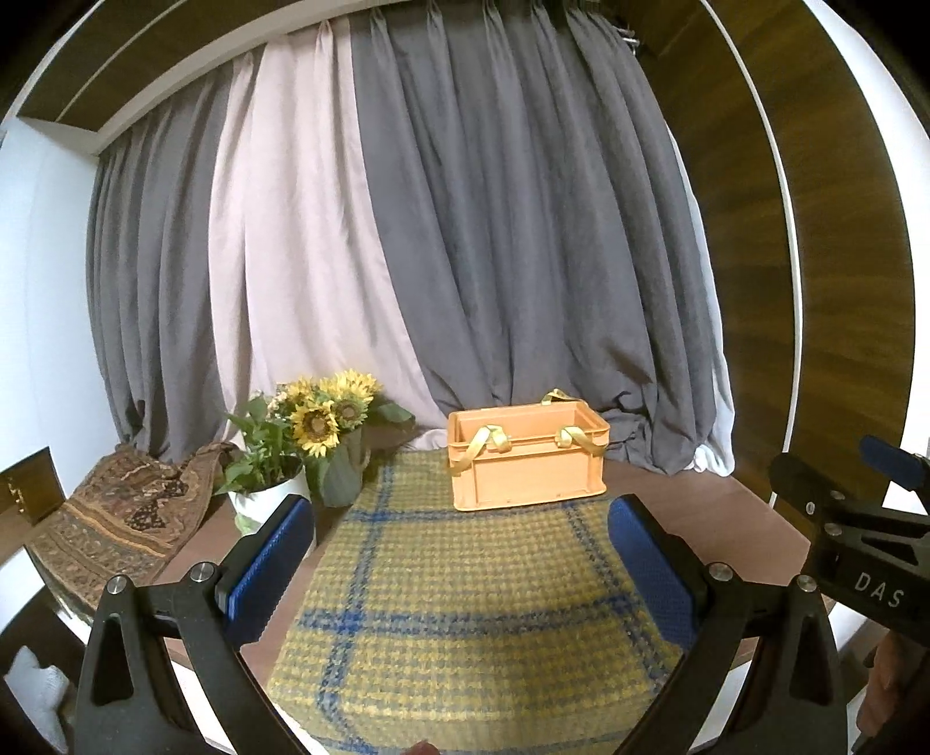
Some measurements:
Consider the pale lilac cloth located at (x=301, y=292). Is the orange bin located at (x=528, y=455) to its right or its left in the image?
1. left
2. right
2
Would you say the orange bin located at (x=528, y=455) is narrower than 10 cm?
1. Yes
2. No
2
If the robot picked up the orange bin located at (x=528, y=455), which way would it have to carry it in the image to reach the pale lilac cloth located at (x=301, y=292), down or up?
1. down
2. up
2
